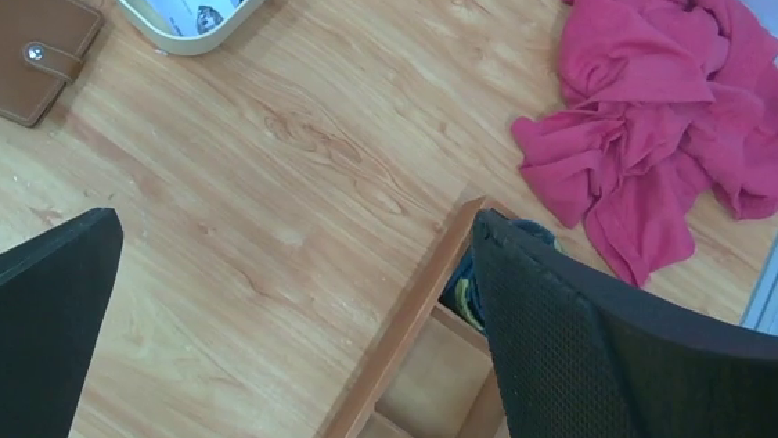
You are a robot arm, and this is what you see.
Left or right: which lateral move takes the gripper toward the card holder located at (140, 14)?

left

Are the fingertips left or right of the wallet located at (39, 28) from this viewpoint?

right

